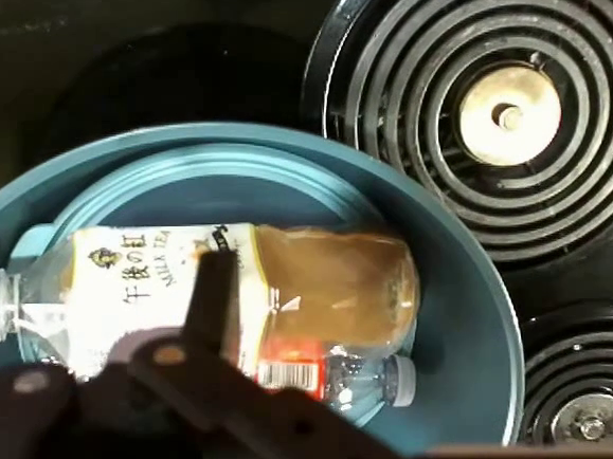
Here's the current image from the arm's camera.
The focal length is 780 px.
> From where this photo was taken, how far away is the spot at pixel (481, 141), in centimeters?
45.3
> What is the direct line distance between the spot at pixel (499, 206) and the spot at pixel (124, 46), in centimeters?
23.8
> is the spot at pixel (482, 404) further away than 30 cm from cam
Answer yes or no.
Yes
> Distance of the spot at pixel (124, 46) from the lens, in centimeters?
42.0
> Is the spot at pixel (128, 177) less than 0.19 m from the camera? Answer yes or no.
No
